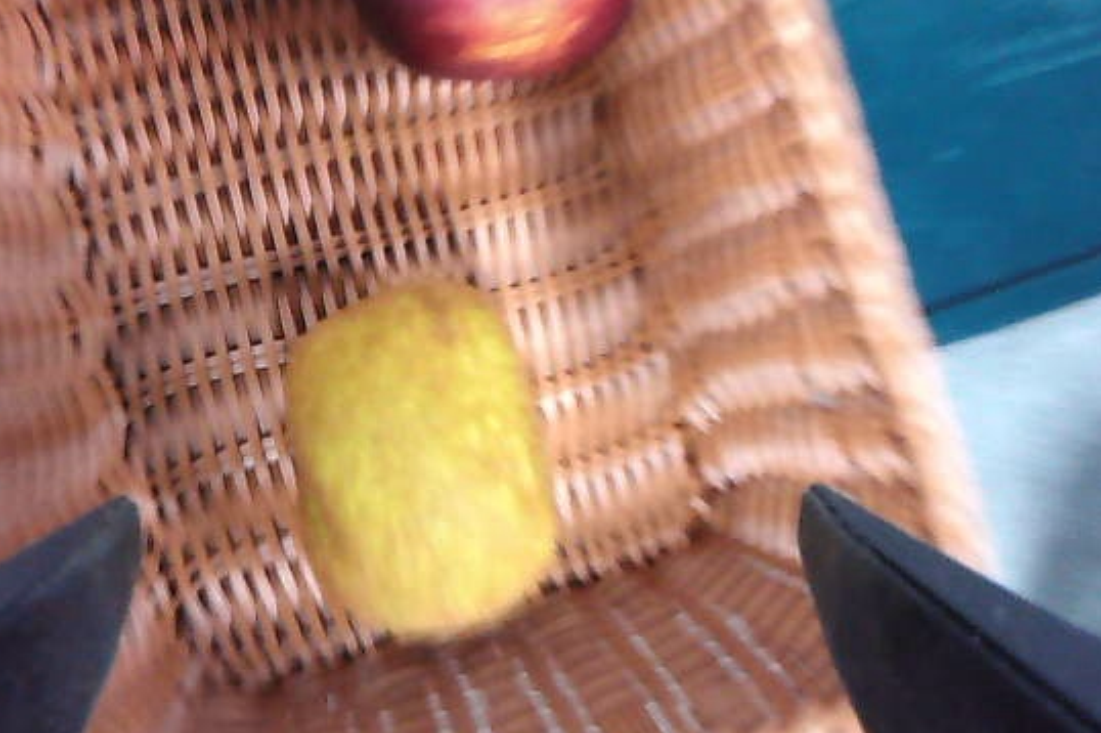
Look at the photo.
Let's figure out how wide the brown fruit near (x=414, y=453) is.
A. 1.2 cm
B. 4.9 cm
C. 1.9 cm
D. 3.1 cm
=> B. 4.9 cm
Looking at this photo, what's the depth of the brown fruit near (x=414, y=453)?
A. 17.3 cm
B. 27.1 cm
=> A. 17.3 cm
